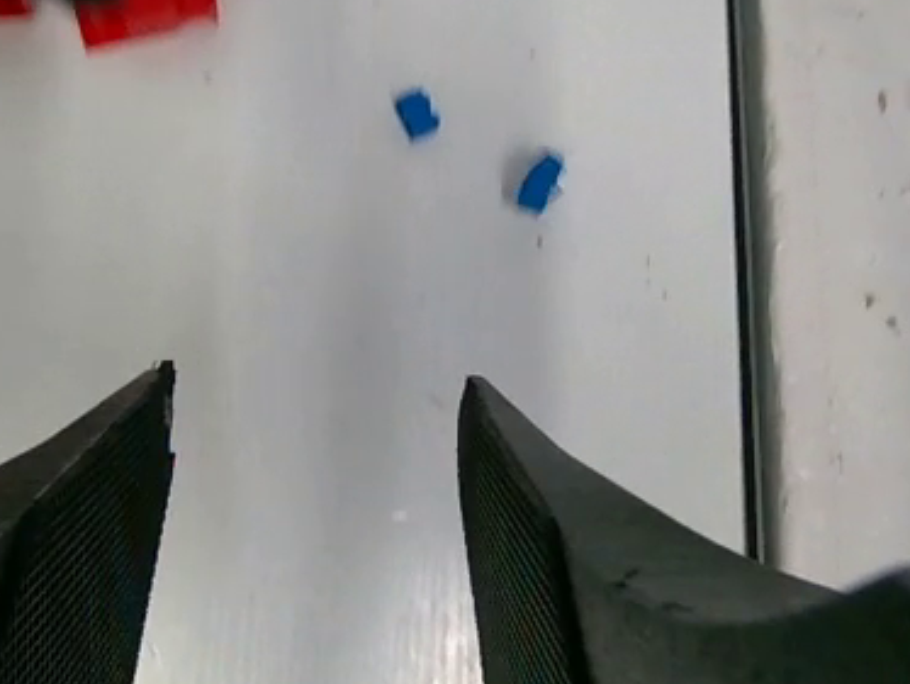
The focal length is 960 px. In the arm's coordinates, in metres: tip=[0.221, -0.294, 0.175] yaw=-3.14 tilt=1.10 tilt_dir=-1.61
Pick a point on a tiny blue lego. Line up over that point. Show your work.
Tiny blue lego: at (538, 186)
Spot straight below the gripper: (286, 442)
Error right in the picture ~ 0.086 m
Error up in the picture ~ 0.091 m
Picture right, in the arm's axes = (cos(yaw), sin(yaw)) = (cos(-3.14), sin(-3.14)) = (-1.000, -0.002)
Picture up, in the arm's axes = (-sin(yaw), cos(yaw)) = (0.002, -1.000)
Move = error right * picture right + error up * picture up = 0.086 * (-1.000, -0.002) + 0.091 * (0.002, -1.000) = (-0.086, -0.091) m
Goal = tip + move = (0.221, -0.294) + (-0.086, -0.091) = (0.135, -0.385) m
Distance to move = sqrt((-0.086)**2 + (-0.091)**2) = 0.125 m
Lined up before the move (within 0.02 m)? 0.125 >= 0.02, so no
